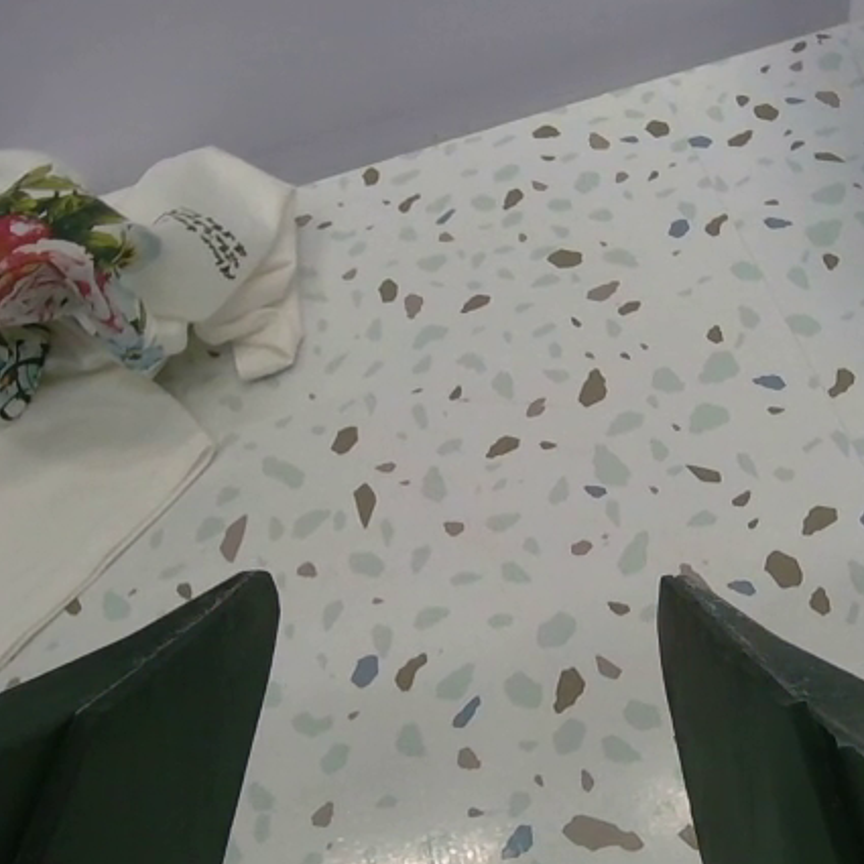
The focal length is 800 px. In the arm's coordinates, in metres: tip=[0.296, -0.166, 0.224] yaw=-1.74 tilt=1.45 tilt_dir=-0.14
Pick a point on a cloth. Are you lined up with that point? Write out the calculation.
Cloth: at (19, 348)
Spot straight below the gripper: (592, 815)
Offset right in the picture: about -0.295 m
Offset up in the picture: about 0.239 m
Picture right, in the arm's axes = (cos(yaw), sin(yaw)) = (cos(-1.74), sin(-1.74)) = (-0.168, -0.986)
Picture up, in the arm's axes = (-sin(yaw), cos(yaw)) = (0.986, -0.168)
Move = offset right * picture right + offset up * picture up = -0.295 * (-0.168, -0.986) + 0.239 * (0.986, -0.168) = (0.285, 0.251) m
New position = tip + move = (0.296, -0.166) + (0.285, 0.251) = (0.581, 0.085) m
Distance to move = sqrt(0.285^2 + 0.251^2) = 0.380 m
Lined up (within 0.02 m)? 0.380 >= 0.02, so no
